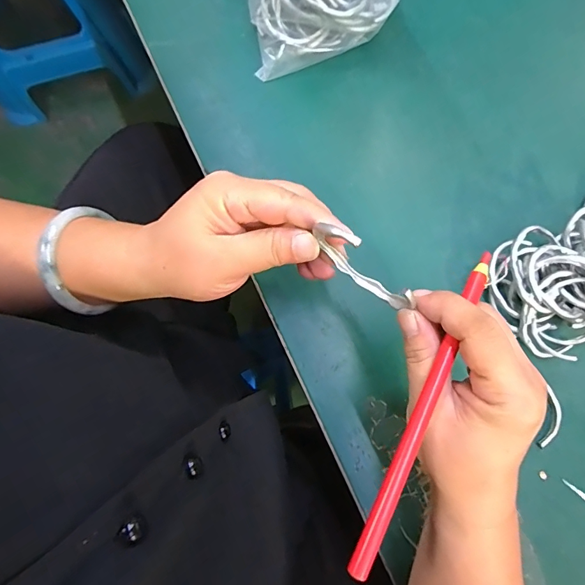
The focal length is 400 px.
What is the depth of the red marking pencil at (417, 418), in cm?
19.4
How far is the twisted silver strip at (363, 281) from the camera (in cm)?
21.5
